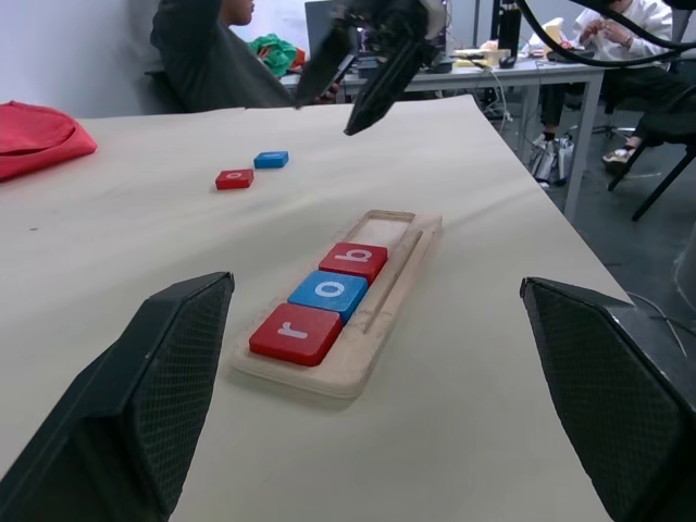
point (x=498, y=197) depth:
34.8 centimetres
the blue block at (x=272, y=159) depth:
45.4 centimetres
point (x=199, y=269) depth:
27.6 centimetres
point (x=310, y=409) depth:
16.7 centimetres
